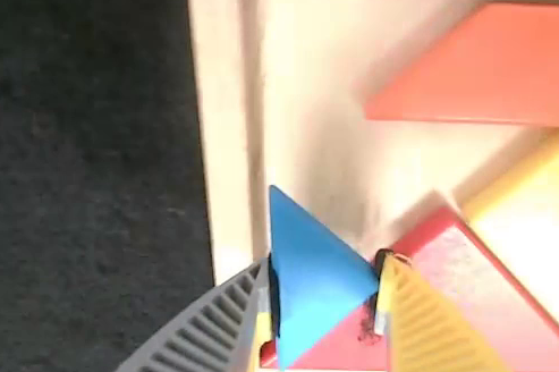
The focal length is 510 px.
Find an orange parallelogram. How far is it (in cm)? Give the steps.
Position in the image: (533, 66)
Endpoints: (527, 123), (531, 3)
Size in the image = √((531 − 527)² + (123 − 3)²) = 120 px
Real size ≈ 2.5 cm
Distance from the camera = focal length × real size / size in the image = 510 × 2.5 / 120 = 10.6 cm
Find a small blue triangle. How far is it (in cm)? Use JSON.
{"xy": [307, 294], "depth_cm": 11.0}
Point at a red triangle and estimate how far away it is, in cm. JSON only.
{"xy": [490, 305], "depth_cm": 14.0}
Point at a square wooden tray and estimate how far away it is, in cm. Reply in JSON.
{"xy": [212, 102], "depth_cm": 11.6}
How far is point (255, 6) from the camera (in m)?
0.107
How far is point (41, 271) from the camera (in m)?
0.142
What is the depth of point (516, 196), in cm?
12.4
